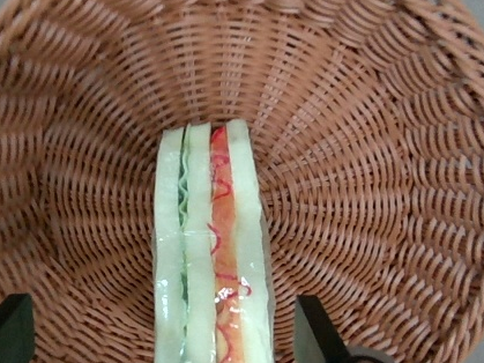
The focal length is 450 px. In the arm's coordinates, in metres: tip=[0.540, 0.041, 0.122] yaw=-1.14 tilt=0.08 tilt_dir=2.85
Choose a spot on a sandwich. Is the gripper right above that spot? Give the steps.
Sandwich: pixel (209, 304)
Where the gripper would land: (178, 254)
Error right in the image ≈ 0.015 m
Error up in the image ≈ -0.016 m
Image right, in the arm's axes = (cos(yaw), sin(yaw)) = (cos(-1.14), sin(-1.14)) = (0.418, -0.909)
Image up, in the arm's axes = (-sin(yaw), cos(yaw)) = (0.909, 0.418)
Move = error right * image right + error up * image up = 0.015 * (0.418, -0.909) + (-0.016) * (0.909, 0.418) = (-0.008, -0.020) m
Goal = tip + move = (0.540, 0.041) + (-0.008, -0.020) = (0.532, 0.021) m
Distance to move = sqrt((-0.008)^2 + (-0.020)^2) = 0.022 m
Lined up (within 0.02 m)? 0.022 >= 0.02, so no
